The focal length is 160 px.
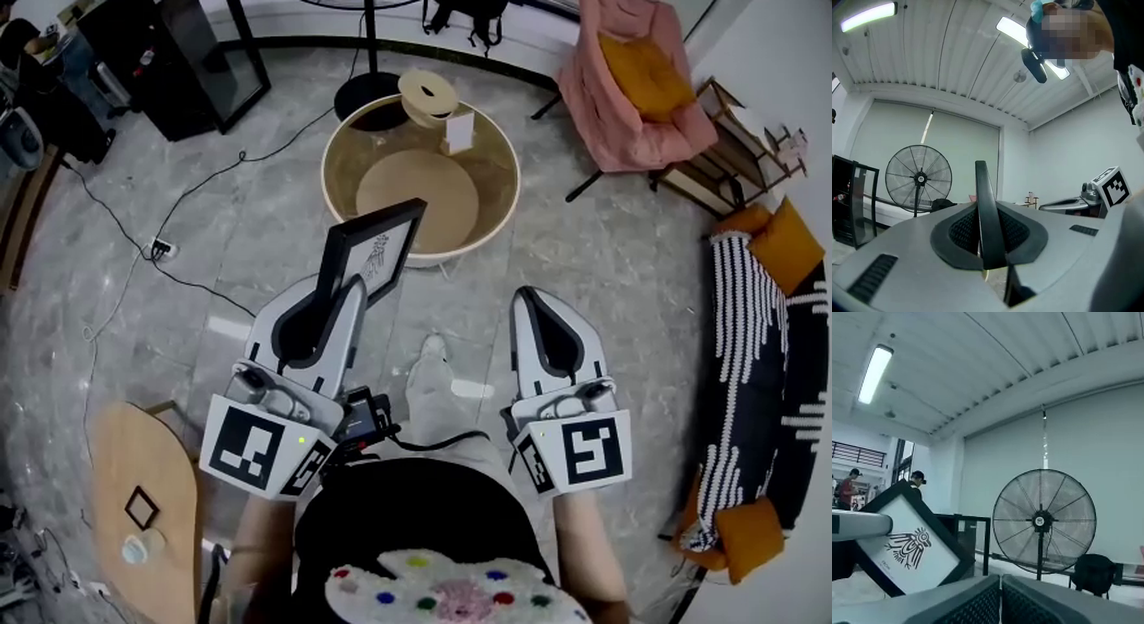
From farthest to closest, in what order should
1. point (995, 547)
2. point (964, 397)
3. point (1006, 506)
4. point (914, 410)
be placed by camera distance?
point (914, 410) > point (964, 397) > point (995, 547) > point (1006, 506)

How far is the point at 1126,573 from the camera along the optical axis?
108.2 centimetres

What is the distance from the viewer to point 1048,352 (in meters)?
1.733

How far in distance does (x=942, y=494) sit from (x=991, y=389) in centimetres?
208.5

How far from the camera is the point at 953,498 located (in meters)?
3.047

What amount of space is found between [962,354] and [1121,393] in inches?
74.60

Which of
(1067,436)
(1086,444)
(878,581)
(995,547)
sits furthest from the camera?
(995,547)

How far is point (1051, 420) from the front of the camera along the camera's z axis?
207.4 cm

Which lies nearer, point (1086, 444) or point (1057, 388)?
point (1086, 444)

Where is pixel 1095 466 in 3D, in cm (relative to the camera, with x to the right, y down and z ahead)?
(112.4, -4.9, 154.3)

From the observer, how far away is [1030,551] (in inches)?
45.32

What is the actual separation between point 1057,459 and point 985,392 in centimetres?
154.9

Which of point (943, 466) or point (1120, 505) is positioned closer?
point (1120, 505)

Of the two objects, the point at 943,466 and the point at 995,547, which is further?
the point at 943,466

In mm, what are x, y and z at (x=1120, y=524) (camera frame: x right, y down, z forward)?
(1256, 492, 1216)

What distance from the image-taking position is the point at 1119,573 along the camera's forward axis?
3.548 ft

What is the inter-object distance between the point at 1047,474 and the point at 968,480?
2015 millimetres

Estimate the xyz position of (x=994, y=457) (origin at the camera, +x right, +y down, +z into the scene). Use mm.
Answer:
(96, -170, 2684)

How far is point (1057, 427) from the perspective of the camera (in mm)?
1993

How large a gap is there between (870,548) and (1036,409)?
243.7cm

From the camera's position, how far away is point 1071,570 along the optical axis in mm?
1462

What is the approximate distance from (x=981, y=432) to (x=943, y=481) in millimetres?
1212

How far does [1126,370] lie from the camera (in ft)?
4.336
